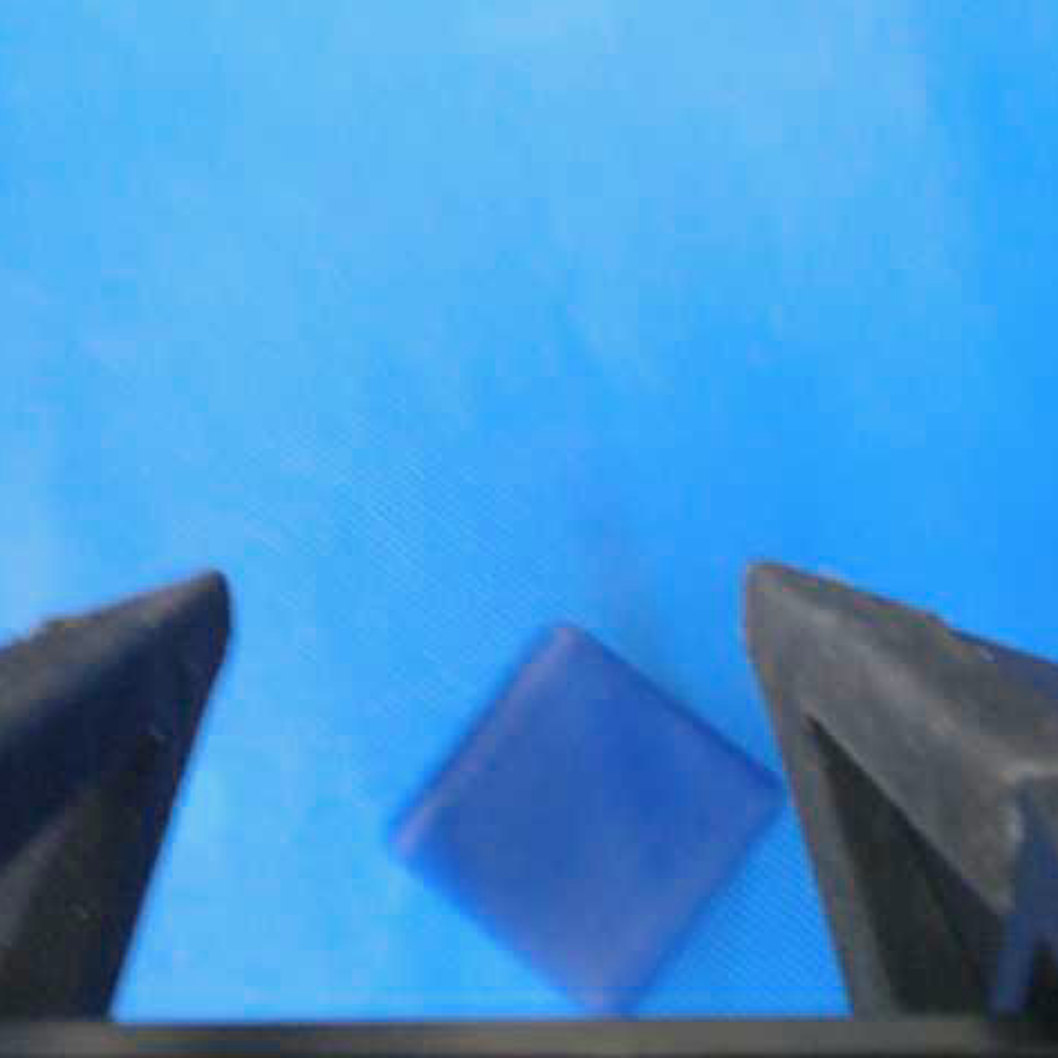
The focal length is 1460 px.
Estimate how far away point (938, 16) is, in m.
0.256
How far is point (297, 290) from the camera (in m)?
0.251
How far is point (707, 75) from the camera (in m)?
0.257
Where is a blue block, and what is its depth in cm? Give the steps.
Pixel: (592, 812)
Opposite edges: (497, 936), (674, 705)
Span in the image = √((674 − 497)² + (936 − 705)²) = 291 px
True span ≈ 3.6 cm
Depth = focal length × true span ÷ span in the image = 1460 × 3.6 ÷ 291 = 18.1 cm
